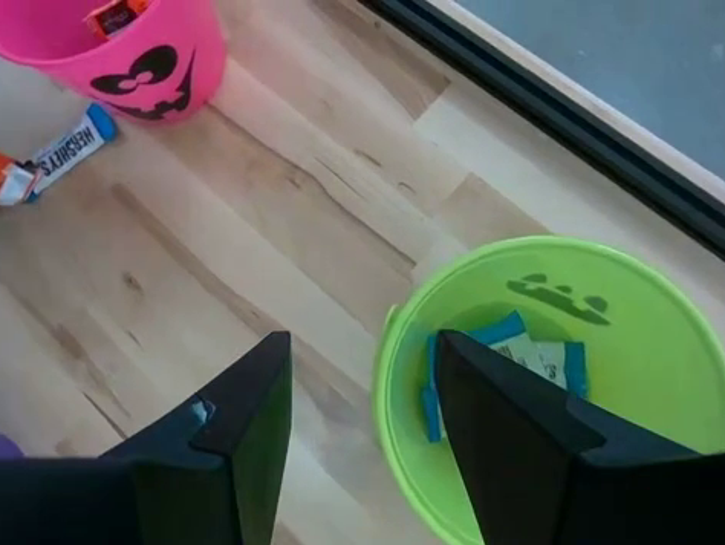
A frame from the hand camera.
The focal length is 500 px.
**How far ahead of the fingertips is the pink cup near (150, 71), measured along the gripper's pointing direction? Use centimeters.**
approximately 24.6 cm

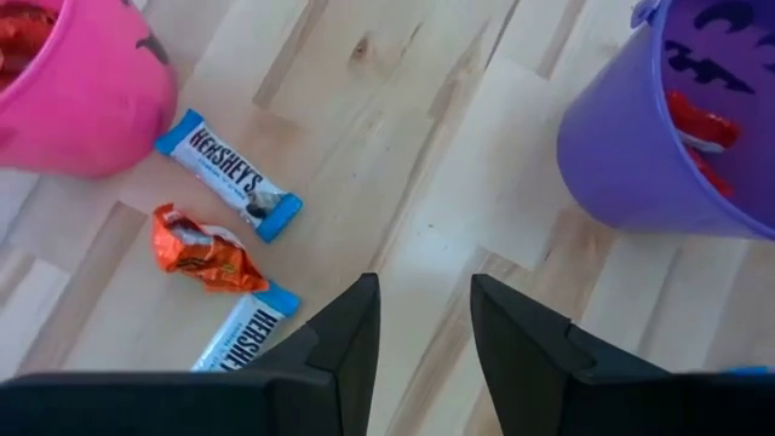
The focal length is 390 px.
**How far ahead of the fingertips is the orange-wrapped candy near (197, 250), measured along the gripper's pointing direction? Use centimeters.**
approximately 10.6 cm

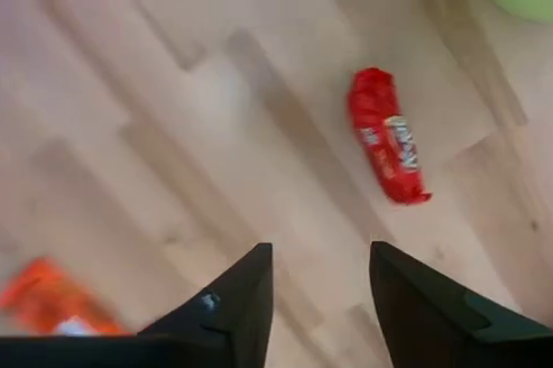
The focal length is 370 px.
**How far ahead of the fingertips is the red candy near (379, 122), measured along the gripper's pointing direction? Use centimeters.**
approximately 9.7 cm

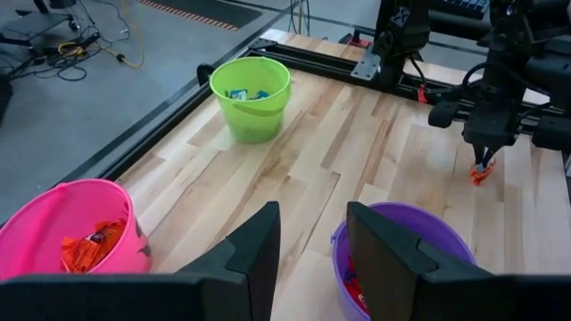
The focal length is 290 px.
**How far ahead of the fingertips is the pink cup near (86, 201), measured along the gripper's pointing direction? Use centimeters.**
approximately 24.5 cm

